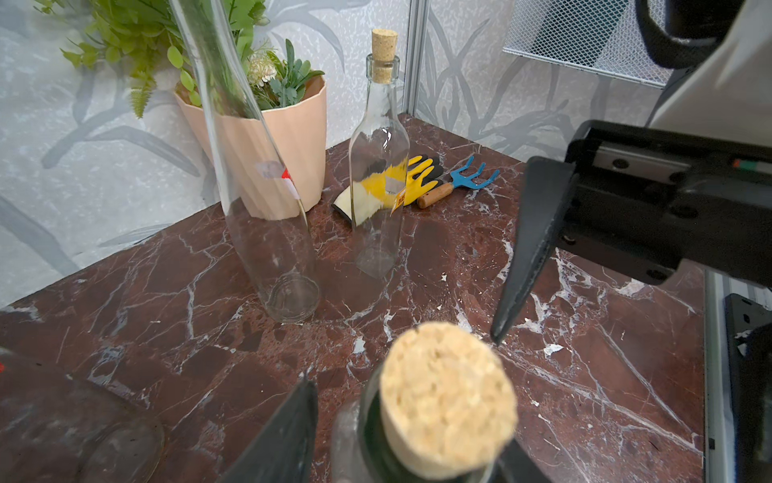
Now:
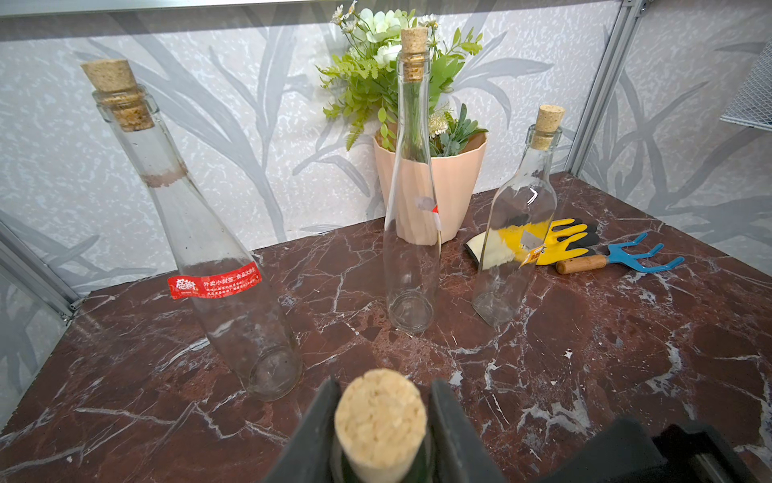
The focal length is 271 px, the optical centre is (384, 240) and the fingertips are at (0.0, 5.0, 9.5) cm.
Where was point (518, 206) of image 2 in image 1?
[373, 153]
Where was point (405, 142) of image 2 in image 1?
[215, 91]
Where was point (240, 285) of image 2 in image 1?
out of view
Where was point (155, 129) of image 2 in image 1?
out of view
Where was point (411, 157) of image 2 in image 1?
[235, 113]
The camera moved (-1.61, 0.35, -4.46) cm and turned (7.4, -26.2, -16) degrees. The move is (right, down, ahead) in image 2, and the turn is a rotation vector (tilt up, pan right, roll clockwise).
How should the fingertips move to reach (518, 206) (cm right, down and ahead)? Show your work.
Match in image 1: (373, 153)
Lens distortion: small
Without the rotation = (373, 153) rotated by (-7.4, 26.2, 16) degrees = (523, 202)
Shift in x = 523 − 518 = 5 px, too small to triangulate
Estimated depth ≈ 29.9 cm
Right of the camera ≈ 14.8 cm
Down from the camera ≈ -3.5 cm
From the fingertips = (right, down, depth) − fingertips = (14.8, -3.5, 29.9) − (0.0, 5.0, 9.5) = (14.8, -8.5, 20.4) cm
Would closing now pinch that exact spot? no
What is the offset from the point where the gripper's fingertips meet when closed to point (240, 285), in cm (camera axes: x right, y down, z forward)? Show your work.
Match in image 1: out of view, so can't triangulate
Estimated depth ≈ 24.2 cm
Right of the camera ≈ -12.9 cm
Down from the camera ≈ 3.8 cm
From the fingertips = (right, down, depth) − fingertips = (-12.9, 3.8, 24.2) − (0.0, 5.0, 9.5) = (-12.9, -1.2, 14.7) cm
Would closing now pinch that exact spot? no
